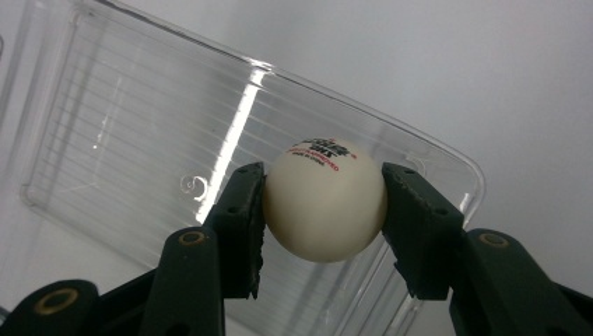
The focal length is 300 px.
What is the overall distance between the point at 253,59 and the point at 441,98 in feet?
0.375

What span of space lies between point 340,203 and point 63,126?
23.6 cm

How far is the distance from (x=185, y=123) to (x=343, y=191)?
15.8 centimetres

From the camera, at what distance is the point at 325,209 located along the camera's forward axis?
72 mm

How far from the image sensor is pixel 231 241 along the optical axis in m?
0.069

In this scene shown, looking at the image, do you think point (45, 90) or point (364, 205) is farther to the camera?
point (45, 90)

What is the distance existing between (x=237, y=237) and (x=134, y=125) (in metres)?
0.175

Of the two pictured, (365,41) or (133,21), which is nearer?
(365,41)

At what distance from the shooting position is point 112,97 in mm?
209

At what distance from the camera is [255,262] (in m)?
0.077

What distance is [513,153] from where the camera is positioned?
0.169 m

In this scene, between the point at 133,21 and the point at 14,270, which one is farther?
the point at 14,270

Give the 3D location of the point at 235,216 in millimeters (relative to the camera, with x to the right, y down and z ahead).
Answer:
(-14, 11, 68)

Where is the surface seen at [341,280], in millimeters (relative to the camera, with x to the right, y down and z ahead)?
(29, 71, 192)

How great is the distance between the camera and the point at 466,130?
0.172m

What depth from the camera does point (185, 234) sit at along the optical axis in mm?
67

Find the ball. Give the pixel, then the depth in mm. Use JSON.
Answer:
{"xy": [325, 202], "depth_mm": 72}

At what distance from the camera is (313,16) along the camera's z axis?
0.180m
